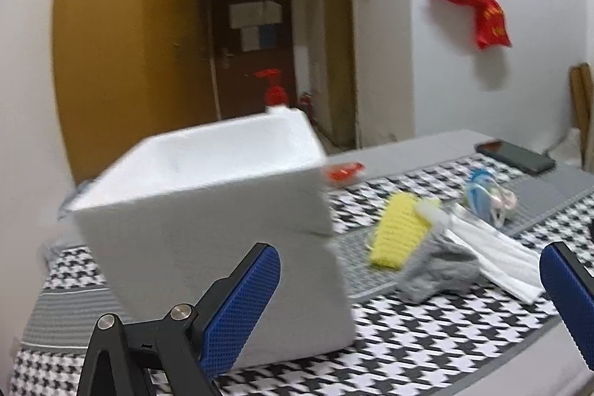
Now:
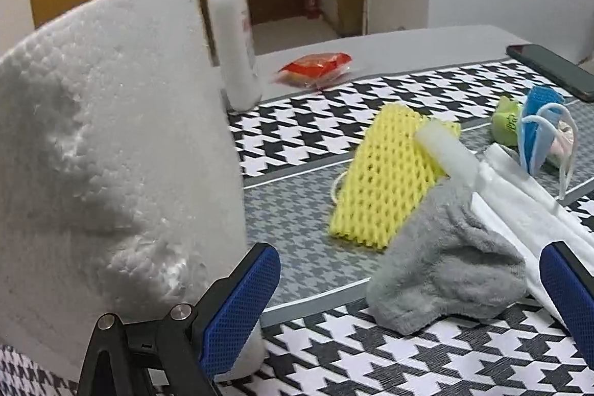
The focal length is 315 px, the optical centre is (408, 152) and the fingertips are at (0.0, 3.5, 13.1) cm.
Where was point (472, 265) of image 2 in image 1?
[449, 261]
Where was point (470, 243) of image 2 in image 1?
[446, 250]
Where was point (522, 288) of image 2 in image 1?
[477, 271]
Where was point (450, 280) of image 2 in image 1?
[438, 268]
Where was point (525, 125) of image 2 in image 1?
[471, 191]
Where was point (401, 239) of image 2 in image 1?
[411, 258]
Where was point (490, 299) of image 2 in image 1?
[460, 276]
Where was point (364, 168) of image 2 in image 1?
[385, 231]
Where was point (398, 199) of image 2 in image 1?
[407, 242]
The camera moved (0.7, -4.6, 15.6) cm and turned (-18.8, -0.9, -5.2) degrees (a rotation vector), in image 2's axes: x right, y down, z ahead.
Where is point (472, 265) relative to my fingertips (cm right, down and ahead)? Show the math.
In image 1: (449, 261)
Lens distortion: small
With the camera's turn undone = (449, 261) rotated by (18.8, 0.9, 5.2) degrees = (447, 157)
Parallax in y = 157 - 265 = -108 px
Pixels from centre = 157 - 152 = 5 px
Depth = (focal length * move down - pixels from centre * move ahead) / parallax = (315 * (-4.6) - 5 * 15.6) / (-108) = (-1449 - 78) / (-108) = -1527 / (-108) = 14.1 cm
Right of the camera ≈ 3.1 cm
Down from the camera ≈ 5.4 cm
From the fingertips = (right, down, depth) - fingertips = (3.1, 5.4, 14.1) - (0.0, 3.5, 13.1) = (3.1, 1.9, 1.0) cm
If I closed now, would that point be between the fingertips? no
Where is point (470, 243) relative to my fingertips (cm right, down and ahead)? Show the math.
In image 1: (446, 250)
Lens distortion: small
With the camera's turn undone = (446, 250) rotated by (18.8, 0.9, 5.2) degrees = (445, 147)
Parallax in y = 147 - 243 = -96 px
Pixels from centre = 147 - 152 = -5 px
Depth = (focal length * move down - pixels from centre * move ahead) / parallax = (315 * (-4.6) - (-5) * 15.6) / (-96) = (-1449 - (-78)) / (-96) = -1371 / (-96) = 14.3 cm
Right of the camera ≈ 2.9 cm
Down from the camera ≈ 4.3 cm
From the fingertips = (right, down, depth) - fingertips = (2.9, 4.3, 14.3) - (0.0, 3.5, 13.1) = (2.9, 0.8, 1.2) cm
If I closed now, would that point be between the fingertips? maybe
